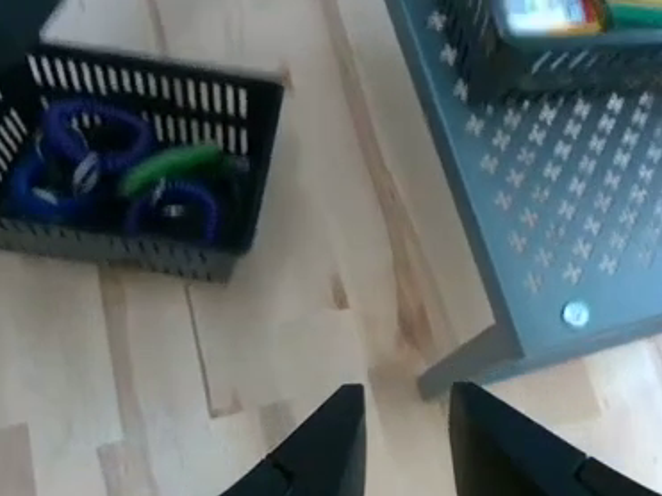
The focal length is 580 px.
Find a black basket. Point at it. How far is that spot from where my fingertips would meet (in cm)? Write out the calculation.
Where the fingertips would meet: pixel (421, 419), depth ≈ 10.9 cm
Black basket: pixel (202, 106), depth ≈ 32.0 cm
Forward = object depth - fingertip depth = 32.0 - 10.9 = 21.1 cm
Right of the fingertips ≈ -10.0 cm
Down from the fingertips ≈ -13.6 cm
Straight-line distance = √(forward² + right² + down²) = √(21.1² + (-10.0)² + (-13.6)²) = 27.0 cm
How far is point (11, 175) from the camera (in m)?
0.30
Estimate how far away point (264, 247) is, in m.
0.34
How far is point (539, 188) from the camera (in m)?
0.22
